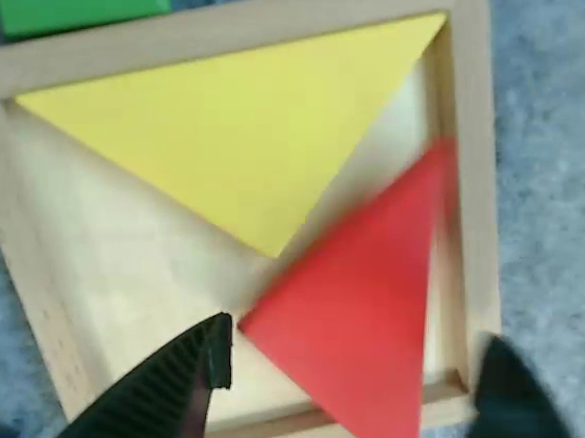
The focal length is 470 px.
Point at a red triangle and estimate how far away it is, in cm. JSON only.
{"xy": [341, 320], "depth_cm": 11.9}
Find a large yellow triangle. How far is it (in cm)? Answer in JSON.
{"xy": [242, 133], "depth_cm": 10.4}
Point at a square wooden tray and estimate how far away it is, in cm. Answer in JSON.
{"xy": [117, 268], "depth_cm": 11.8}
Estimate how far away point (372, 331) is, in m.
0.120
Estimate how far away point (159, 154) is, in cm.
10.3
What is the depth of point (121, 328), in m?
0.124
